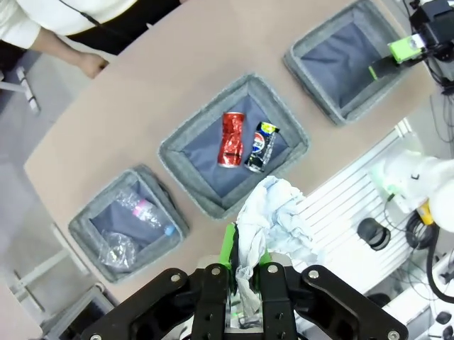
| longest side of the red can at (229, 159) | 12.5 centimeters |
| object width the red can at (229, 159) | 4.4 centimeters |
